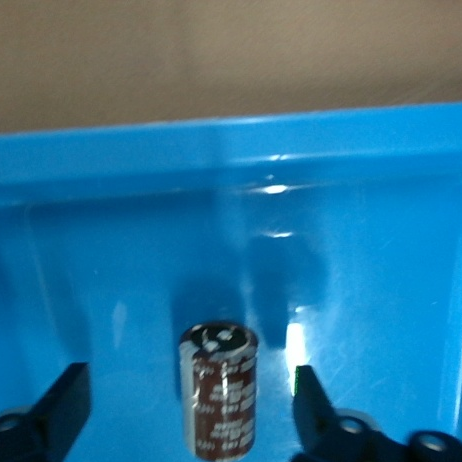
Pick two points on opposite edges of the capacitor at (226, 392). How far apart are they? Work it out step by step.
Physical size ≈ 2.7 cm
Endpoints: (182, 392), (255, 392)
Size in pixels = 255 - 182 = 73 px
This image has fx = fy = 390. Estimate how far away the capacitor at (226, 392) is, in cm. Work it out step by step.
Distance from the camera = focal length × physical size / size in pixels = 390 × 2.7 / 73 = 14.4 cm
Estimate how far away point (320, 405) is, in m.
0.122
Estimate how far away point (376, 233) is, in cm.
15.2
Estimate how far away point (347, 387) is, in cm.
17.1
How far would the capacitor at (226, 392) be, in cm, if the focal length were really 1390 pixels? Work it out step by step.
Distance from the camera = focal length × physical size / size in pixels = 1390 × 2.7 / 73 = 51.4 cm
